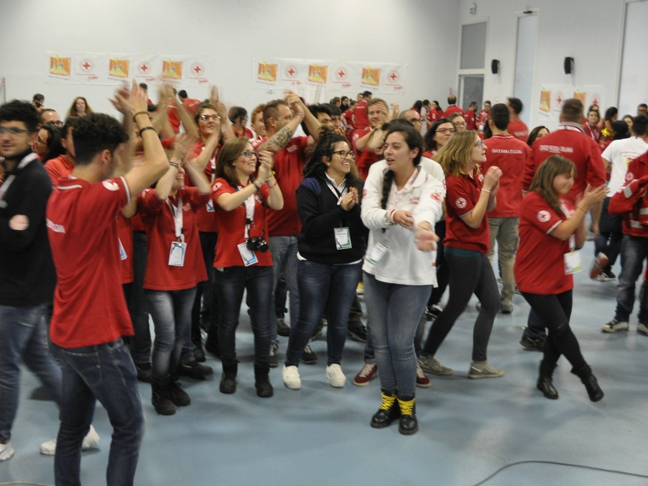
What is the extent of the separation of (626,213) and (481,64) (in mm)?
13416

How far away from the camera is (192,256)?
3.95m

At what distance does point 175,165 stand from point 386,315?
4.57 feet

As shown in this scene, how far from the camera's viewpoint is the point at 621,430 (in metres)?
4.16

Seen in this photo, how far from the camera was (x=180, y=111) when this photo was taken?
4245 mm

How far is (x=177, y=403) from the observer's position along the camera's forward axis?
13.6ft

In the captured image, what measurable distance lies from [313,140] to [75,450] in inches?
118

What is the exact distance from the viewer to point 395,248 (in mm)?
3801

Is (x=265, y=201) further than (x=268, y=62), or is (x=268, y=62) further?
(x=268, y=62)

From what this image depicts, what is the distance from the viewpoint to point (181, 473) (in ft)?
11.0

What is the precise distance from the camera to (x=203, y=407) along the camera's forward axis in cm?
415

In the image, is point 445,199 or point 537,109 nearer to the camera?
point 445,199

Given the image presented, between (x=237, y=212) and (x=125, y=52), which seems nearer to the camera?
(x=237, y=212)

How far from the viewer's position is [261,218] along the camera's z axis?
4.34m

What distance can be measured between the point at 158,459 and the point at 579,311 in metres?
4.44

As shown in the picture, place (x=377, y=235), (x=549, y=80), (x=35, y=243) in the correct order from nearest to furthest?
(x=35, y=243) < (x=377, y=235) < (x=549, y=80)

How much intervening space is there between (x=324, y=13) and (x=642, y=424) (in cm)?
1510

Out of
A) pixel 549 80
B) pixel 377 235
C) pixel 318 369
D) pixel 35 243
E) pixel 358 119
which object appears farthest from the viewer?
pixel 549 80

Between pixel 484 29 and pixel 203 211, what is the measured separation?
50.6 ft

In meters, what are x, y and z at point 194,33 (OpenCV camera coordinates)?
(-3.03, -4.89, 16.92)

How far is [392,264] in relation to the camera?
381cm

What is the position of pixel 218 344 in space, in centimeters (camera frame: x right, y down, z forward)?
(-74, 71, 503)

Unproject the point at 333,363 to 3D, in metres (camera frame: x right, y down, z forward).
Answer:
(0.06, 0.77, 4.62)
